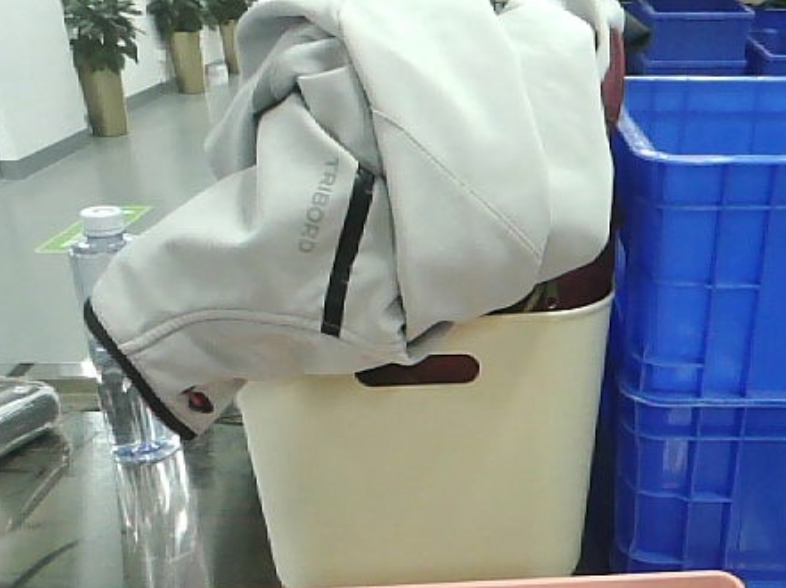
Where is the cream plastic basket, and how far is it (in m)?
(494, 474), 0.586 m
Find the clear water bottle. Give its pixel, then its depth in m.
(150, 478), 0.810 m
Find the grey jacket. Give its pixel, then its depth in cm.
(398, 159), 41.0 cm
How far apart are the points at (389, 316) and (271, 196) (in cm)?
7.9
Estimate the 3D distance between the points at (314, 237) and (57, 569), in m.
0.430
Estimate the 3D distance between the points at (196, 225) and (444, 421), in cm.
19.7
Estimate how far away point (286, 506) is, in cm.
59.3
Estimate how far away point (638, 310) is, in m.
0.583
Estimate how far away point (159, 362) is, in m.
0.441
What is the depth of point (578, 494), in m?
0.611
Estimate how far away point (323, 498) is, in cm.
58.3
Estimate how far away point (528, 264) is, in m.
0.454
